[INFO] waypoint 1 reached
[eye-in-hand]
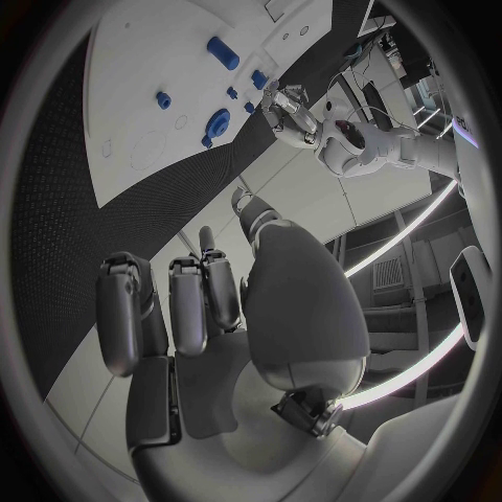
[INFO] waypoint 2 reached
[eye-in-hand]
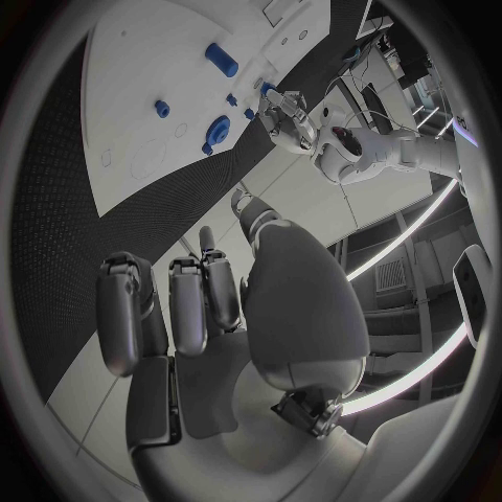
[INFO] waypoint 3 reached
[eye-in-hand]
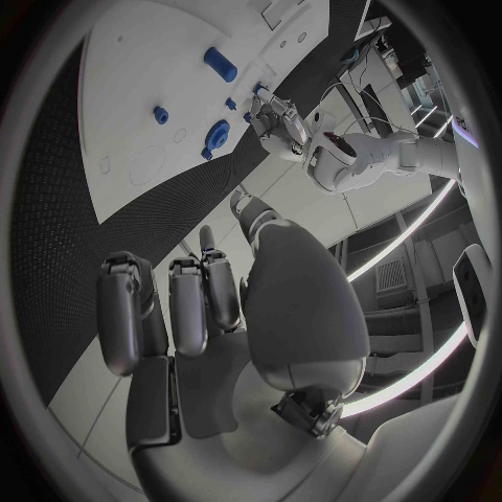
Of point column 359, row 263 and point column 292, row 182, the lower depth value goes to point column 292, row 182.
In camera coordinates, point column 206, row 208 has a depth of 83.4 centimeters.
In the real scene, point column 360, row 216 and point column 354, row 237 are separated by 171.0 centimeters, point to point.
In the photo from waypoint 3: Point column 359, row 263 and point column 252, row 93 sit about 345.7 centimeters from each other.
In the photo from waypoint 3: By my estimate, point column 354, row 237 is 257.6 centimeters from the camera.
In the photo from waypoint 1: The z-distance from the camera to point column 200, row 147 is 29.1 centimeters.
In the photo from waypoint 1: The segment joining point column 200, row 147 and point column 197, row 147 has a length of 1.5 centimeters.
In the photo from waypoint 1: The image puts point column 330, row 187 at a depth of 131.9 centimeters.
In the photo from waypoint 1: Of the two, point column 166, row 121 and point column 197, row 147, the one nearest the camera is point column 166, row 121.
